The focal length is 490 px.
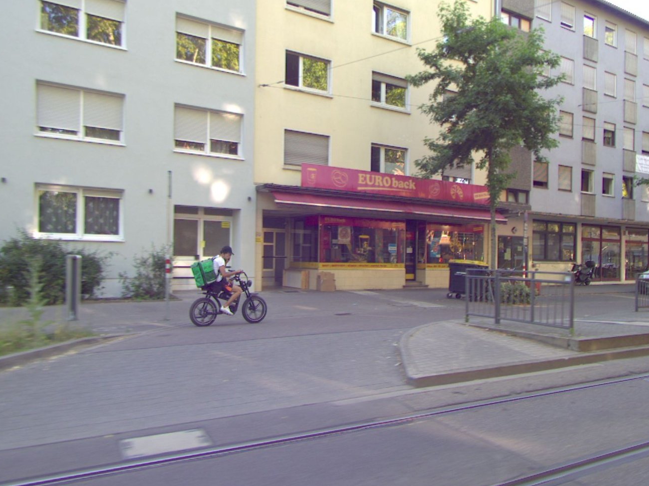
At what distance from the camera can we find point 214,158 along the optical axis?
16.3m

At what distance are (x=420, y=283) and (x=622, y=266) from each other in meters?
20.8

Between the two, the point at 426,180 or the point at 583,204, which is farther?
the point at 583,204

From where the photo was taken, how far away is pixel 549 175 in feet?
85.2

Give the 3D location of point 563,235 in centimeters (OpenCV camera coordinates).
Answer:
(1295, -41, 2701)

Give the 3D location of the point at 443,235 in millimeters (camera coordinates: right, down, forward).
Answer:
(6081, -362, 25335)

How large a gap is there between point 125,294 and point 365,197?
924cm

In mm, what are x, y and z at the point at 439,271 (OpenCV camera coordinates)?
(5086, 1238, 21860)

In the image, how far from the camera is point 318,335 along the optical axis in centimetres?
811

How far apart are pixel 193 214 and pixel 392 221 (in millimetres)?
8263

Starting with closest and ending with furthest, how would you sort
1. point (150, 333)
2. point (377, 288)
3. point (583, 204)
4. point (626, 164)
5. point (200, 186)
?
point (150, 333)
point (200, 186)
point (377, 288)
point (583, 204)
point (626, 164)

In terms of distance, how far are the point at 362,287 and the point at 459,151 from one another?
580 centimetres

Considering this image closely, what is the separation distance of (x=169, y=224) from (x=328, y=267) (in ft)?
20.7

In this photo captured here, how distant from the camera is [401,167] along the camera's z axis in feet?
69.2

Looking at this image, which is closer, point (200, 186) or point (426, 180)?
point (200, 186)

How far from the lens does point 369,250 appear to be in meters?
20.7

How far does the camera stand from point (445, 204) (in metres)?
20.7

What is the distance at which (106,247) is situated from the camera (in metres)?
14.6

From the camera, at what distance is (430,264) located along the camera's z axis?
21.6m

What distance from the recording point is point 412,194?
64.5ft

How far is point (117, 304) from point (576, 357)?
10.1m

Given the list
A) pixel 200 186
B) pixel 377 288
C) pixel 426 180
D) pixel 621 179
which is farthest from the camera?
pixel 621 179
